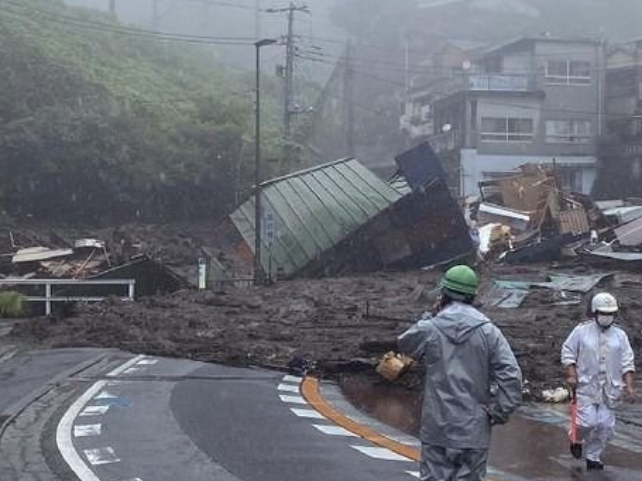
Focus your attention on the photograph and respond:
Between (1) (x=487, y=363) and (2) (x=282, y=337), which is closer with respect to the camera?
(1) (x=487, y=363)

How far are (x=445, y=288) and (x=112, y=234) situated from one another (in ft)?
116

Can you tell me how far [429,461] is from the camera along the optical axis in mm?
5869

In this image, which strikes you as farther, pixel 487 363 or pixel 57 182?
pixel 57 182

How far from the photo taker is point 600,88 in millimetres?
62710

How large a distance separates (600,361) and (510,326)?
1276 centimetres

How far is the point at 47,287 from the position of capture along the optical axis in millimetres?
29490

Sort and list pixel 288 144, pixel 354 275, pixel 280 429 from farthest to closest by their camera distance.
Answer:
pixel 288 144
pixel 354 275
pixel 280 429

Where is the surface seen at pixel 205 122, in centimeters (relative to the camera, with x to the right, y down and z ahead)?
(-568, -581, 5288)

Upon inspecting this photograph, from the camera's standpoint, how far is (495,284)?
94.4ft

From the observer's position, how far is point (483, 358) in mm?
5932

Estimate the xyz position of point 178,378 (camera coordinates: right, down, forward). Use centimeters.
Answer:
(-211, 204, 1585)

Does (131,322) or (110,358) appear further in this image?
(131,322)

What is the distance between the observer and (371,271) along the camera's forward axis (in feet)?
129

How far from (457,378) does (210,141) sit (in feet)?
152

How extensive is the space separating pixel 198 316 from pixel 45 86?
117 feet

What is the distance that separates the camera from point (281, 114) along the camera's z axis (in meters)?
72.0

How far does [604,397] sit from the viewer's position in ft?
31.9

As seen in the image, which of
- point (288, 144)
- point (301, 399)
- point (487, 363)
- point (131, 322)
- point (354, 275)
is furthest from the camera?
point (288, 144)

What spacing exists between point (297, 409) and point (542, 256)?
2512 cm

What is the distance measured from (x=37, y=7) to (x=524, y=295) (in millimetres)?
57206

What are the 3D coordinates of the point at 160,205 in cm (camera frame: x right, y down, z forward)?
(-747, -164, 4994)

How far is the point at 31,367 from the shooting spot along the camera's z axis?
54.0ft
